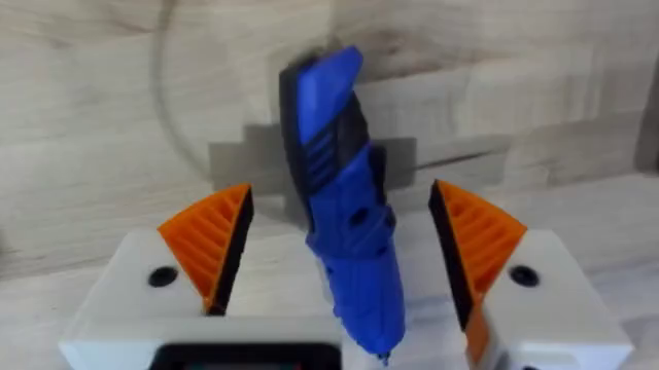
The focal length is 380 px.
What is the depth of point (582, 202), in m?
0.269
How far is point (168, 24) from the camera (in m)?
0.201
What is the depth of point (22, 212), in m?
0.238
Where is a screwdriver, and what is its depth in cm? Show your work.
Pixel: (350, 268)
Edges: (308, 219), (386, 200)
Apparent span = √((386 - 308)² + (219 - 200)²) = 80 px
Physical span ≈ 4.7 cm
Distance from the camera = focal length · physical span / apparent span = 380 · 4.7 / 80 = 22.3 cm
